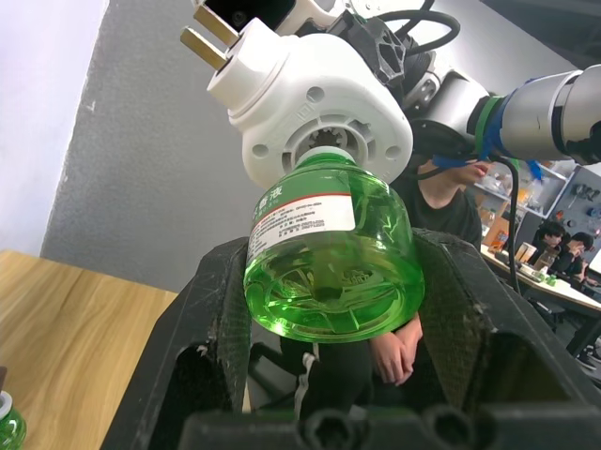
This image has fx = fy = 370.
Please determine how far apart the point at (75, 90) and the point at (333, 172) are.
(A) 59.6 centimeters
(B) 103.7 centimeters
(A) 59.6 centimeters
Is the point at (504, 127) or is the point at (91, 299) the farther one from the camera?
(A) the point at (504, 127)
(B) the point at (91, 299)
(B) the point at (91, 299)
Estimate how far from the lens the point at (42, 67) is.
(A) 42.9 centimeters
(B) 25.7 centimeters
(A) 42.9 centimeters
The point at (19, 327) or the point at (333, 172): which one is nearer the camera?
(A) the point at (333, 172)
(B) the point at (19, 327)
(A) the point at (333, 172)
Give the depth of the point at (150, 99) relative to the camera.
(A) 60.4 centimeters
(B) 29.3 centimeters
(A) 60.4 centimeters
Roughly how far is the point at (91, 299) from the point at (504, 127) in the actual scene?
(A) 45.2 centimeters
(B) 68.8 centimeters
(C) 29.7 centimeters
(A) 45.2 centimeters
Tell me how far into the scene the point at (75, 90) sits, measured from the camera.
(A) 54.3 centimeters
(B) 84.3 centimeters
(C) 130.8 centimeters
(A) 54.3 centimeters
